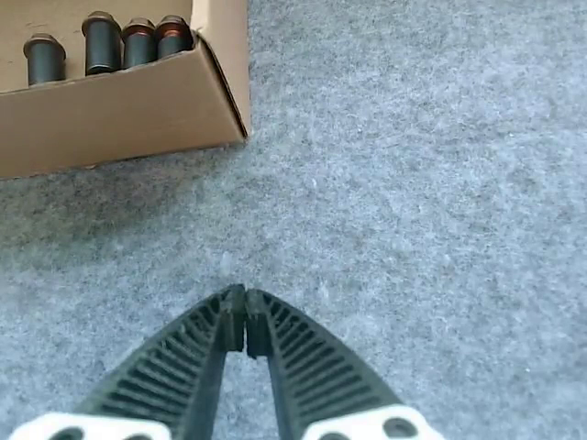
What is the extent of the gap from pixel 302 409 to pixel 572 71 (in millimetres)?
194

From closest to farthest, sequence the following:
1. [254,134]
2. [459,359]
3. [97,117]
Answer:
[459,359], [97,117], [254,134]

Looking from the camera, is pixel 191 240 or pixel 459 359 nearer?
pixel 459 359

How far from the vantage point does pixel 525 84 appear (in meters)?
0.189

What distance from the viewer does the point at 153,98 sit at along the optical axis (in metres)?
0.166

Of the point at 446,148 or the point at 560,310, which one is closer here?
the point at 560,310

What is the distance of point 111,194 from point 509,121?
0.188m

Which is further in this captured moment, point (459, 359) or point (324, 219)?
point (324, 219)

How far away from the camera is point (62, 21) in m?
0.264

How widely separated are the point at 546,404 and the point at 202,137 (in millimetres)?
173

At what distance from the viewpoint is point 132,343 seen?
6.75 inches

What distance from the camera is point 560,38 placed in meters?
0.196

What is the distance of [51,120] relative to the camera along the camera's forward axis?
0.171 metres

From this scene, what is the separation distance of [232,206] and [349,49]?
0.103m

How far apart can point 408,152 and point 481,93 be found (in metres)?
0.045

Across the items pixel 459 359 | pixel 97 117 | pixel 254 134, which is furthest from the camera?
pixel 254 134

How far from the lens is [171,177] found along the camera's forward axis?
20.2cm

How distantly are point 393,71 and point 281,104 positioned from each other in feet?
0.189

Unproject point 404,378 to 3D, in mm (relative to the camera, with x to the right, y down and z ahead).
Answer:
(37, 57, 150)

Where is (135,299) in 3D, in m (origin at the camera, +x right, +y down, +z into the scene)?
(-0.071, 0.034, 0.179)

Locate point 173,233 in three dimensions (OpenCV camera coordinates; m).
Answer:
(-0.058, 0.006, 0.189)

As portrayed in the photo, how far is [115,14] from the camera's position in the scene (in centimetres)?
25.9

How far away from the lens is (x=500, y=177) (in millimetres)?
173
